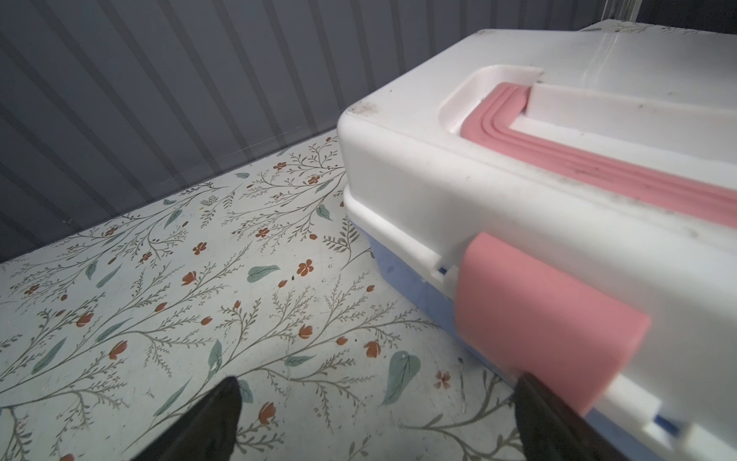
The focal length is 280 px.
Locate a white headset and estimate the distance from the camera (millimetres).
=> no white headset in view
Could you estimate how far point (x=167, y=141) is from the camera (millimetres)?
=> 426 mm
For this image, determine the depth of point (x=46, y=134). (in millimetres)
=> 380 mm
